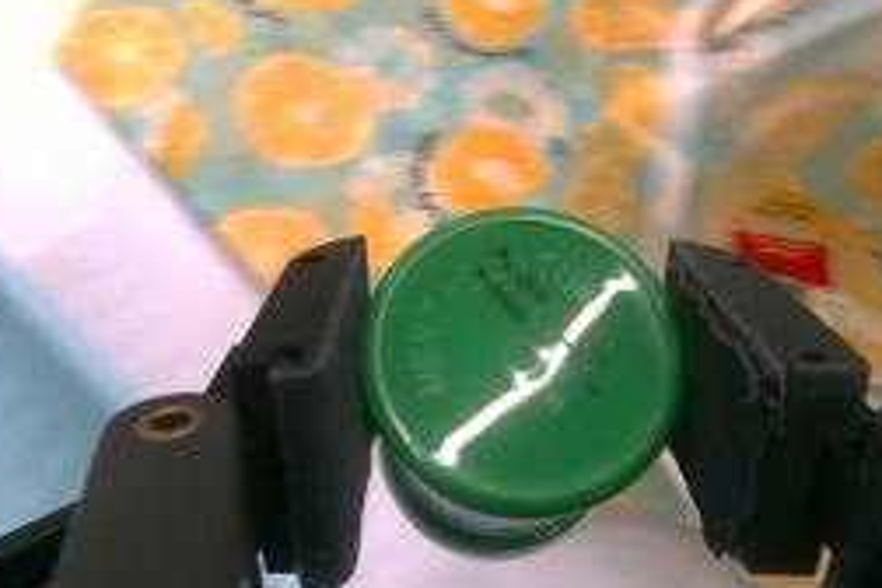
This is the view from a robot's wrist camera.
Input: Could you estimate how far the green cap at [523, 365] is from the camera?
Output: The depth is 86 mm.
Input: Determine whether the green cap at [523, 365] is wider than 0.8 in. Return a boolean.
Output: True
